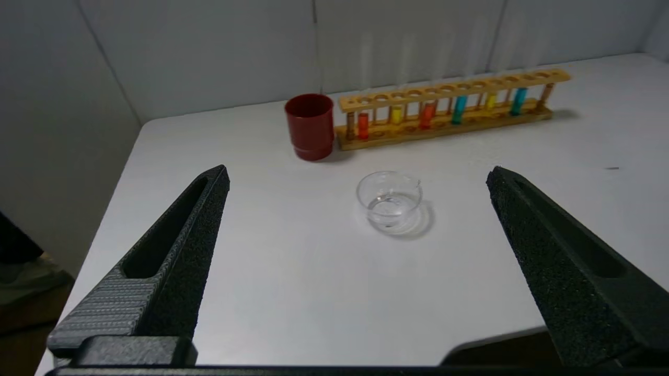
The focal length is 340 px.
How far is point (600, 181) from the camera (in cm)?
49.8
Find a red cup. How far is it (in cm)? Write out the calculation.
Pixel: (307, 108)
Edges: (306, 94), (319, 159)
Size in pixels = √((319 - 306)² + (159 - 94)²) = 66 px
Actual size ≈ 11.3 cm
Depth = focal length · actual size / size in pixels = 340 · 11.3 / 66 = 58.2 cm
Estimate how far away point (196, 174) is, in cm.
57.1
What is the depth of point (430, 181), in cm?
52.1
